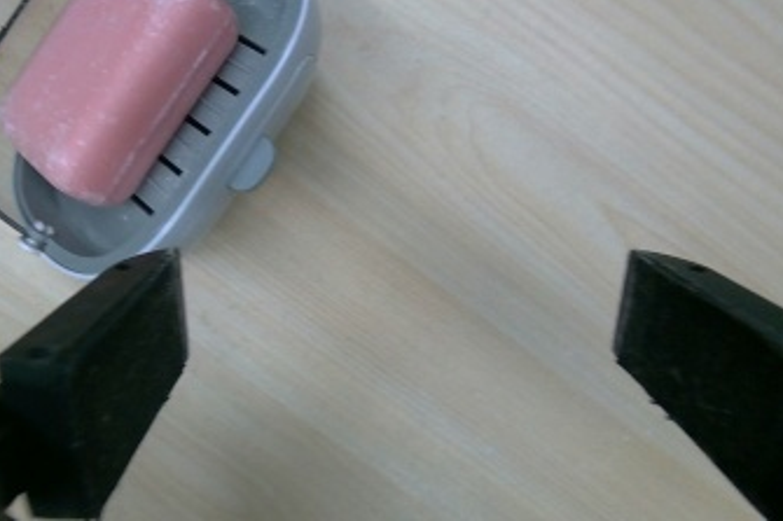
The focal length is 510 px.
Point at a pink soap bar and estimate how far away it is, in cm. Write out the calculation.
Position in the image: (125, 61)
Edge pixels: (51, 31), (180, 119)
Size in the image = sqrt((180 - 51)^2 + (119 - 31)^2) = 156 px
True size: about 5.1 cm
Depth = focal length * true size / size in the image = 510 * 5.1 / 156 = 16.7 cm
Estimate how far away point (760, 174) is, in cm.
21.6
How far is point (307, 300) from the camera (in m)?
0.215
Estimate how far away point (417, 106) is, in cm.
21.3
